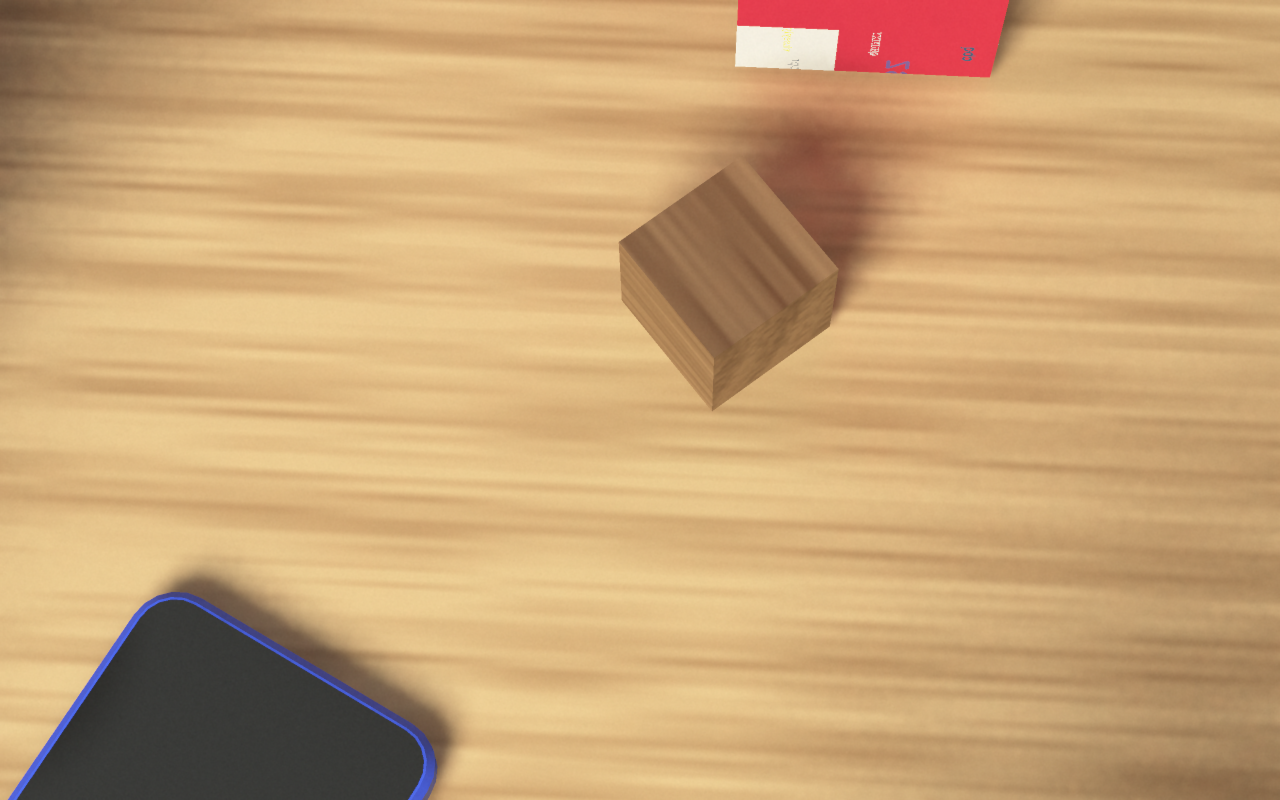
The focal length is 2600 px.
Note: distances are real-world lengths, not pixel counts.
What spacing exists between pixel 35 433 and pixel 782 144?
0.169 m

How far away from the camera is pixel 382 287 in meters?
0.549

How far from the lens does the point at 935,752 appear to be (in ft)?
1.687

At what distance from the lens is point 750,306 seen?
0.513 m

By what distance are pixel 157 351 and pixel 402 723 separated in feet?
0.322

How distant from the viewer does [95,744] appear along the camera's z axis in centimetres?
50.9

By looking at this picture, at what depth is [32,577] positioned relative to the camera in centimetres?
52.9

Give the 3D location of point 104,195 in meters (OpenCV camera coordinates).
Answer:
(-0.115, -0.044, 0.558)

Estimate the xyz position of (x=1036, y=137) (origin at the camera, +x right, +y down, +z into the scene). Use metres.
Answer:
(0.085, -0.056, 0.559)

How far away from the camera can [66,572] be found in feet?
1.736

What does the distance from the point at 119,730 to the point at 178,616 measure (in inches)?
0.99

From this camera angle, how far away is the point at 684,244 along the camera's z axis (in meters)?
0.518

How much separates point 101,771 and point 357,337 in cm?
10.4

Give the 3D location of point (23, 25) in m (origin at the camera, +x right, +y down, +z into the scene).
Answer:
(-0.135, -0.082, 0.572)

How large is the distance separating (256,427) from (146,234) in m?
0.051

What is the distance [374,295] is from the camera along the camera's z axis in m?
0.549

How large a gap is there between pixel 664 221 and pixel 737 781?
11.2 cm

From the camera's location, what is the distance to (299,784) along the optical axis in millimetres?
505
